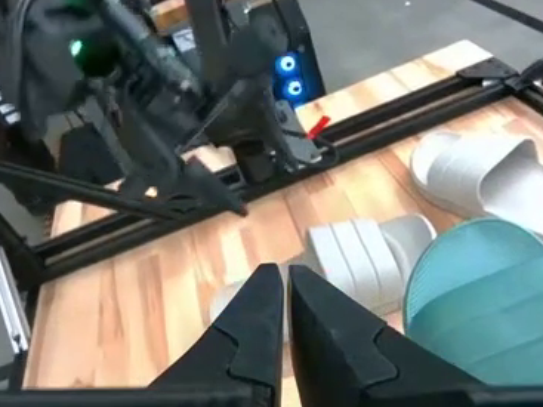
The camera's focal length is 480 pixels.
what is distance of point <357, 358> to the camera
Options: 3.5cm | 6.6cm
6.6cm
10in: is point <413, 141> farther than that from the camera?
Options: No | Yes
Yes
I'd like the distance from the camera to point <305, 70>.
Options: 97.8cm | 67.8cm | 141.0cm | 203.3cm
203.3cm
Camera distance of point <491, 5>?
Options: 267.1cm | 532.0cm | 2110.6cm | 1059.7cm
267.1cm
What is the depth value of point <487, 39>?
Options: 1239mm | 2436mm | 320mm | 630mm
2436mm
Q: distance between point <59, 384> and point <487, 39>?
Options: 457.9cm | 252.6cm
252.6cm
